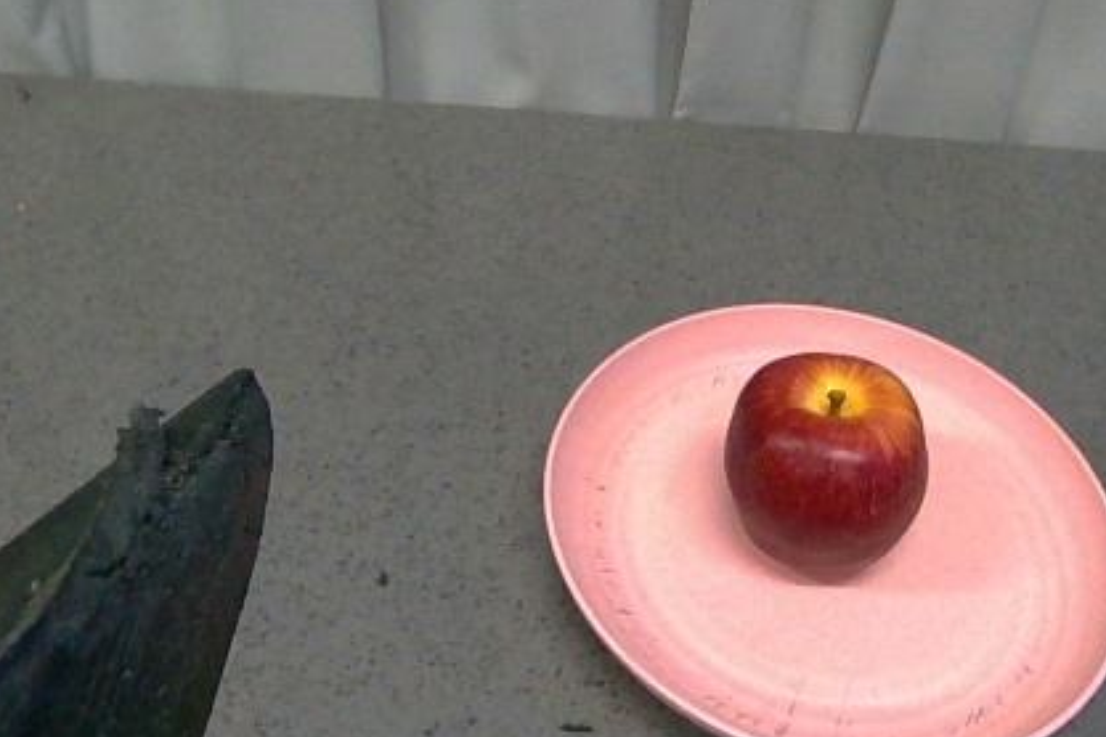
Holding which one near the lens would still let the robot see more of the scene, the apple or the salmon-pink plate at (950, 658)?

The apple

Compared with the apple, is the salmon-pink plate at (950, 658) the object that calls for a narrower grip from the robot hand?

No

